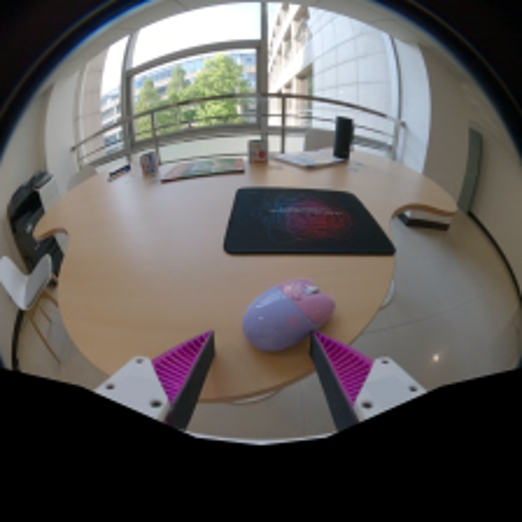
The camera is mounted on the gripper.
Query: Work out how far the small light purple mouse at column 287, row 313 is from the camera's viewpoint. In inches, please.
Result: 6.9 inches.
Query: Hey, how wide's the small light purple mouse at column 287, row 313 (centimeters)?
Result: 5.3 centimeters.
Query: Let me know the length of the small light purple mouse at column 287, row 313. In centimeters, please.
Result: 7.9 centimeters.
